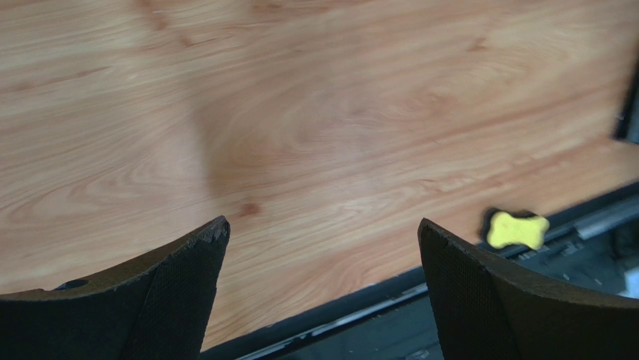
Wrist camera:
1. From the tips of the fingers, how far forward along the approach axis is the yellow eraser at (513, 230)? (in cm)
10.9 centimeters
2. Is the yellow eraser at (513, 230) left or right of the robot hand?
right
